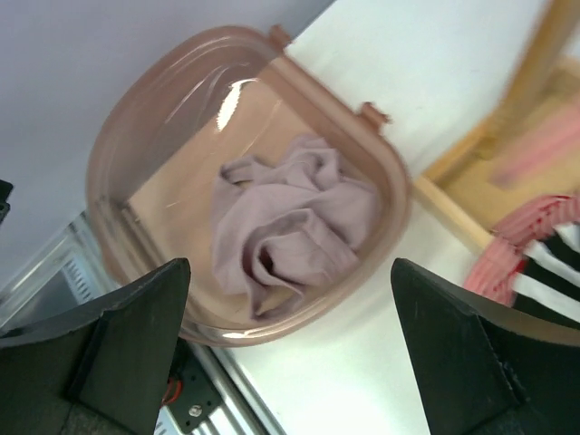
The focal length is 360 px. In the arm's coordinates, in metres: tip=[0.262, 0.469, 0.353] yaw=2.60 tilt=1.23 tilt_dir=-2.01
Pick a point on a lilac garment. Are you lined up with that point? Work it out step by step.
Lilac garment: at (291, 230)
Going straight down, the gripper lands at: (363, 320)
Gap right in the picture ≈ -0.068 m
Gap up in the picture ≈ 0.097 m
Picture right, in the arm's axes = (cos(yaw), sin(yaw)) = (cos(2.60), sin(2.60)) = (-0.857, 0.516)
Picture up, in the arm's axes = (-sin(yaw), cos(yaw)) = (-0.516, -0.857)
Move = gap right × picture right + gap up × picture up = -0.068 × (-0.857, 0.516) + 0.097 × (-0.516, -0.857) = (0.008, -0.118) m
New position = tip + move = (0.262, 0.469) + (0.008, -0.118) = (0.270, 0.351) m
Distance to move = √(0.008² + (-0.118)²) = 0.118 m
Lined up (within 0.02 m)? 0.118 ≥ 0.02, so no
